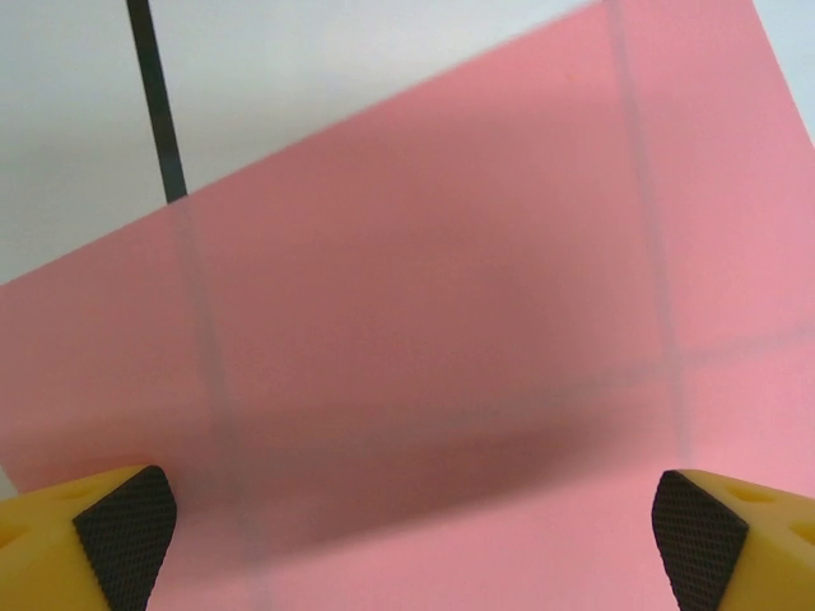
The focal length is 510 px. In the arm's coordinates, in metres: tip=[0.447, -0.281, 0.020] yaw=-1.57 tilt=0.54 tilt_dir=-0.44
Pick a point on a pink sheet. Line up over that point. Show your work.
Pink sheet: pixel (414, 357)
Going straight down, the gripper lands at: (399, 474)
Offset right in the image ≈ 0.003 m
Offset up in the image ≈ 0.025 m
Image right, in the arm's axes = (cos(yaw), sin(yaw)) = (cos(-1.57), sin(-1.57)) = (0.001, -1.000)
Image up, in the arm's axes = (-sin(yaw), cos(yaw)) = (1.000, 0.001)
Move = offset right * image right + offset up * image up = 0.003 * (0.001, -1.000) + 0.025 * (1.000, 0.001) = (0.025, -0.003) m
Target = tip + move = (0.447, -0.281) + (0.025, -0.003) = (0.472, -0.284) m
Length of the move = sqrt(0.025^2 + (-0.003)^2) = 0.025 m
Lined up to begin with (within 0.02 m)? 0.025 >= 0.02, so no
